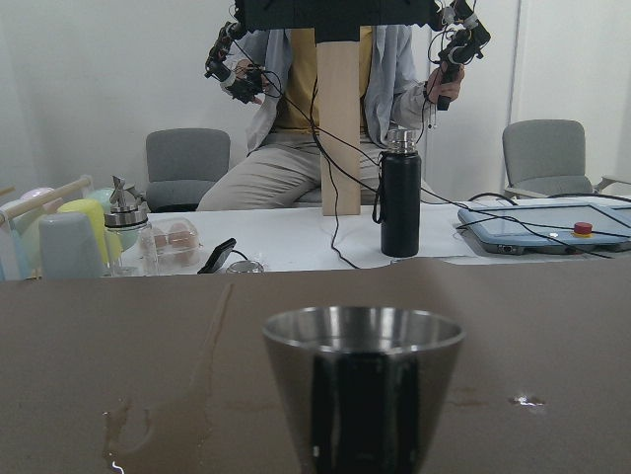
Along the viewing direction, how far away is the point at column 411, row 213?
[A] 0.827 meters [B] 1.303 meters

A

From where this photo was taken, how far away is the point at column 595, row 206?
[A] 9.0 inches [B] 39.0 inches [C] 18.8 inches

B

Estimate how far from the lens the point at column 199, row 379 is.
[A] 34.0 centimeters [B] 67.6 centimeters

A

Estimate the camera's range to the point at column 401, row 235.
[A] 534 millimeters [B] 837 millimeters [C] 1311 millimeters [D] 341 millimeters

B

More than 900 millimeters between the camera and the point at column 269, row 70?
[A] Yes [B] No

A

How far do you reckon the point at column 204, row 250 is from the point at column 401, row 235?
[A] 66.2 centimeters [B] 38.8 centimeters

B

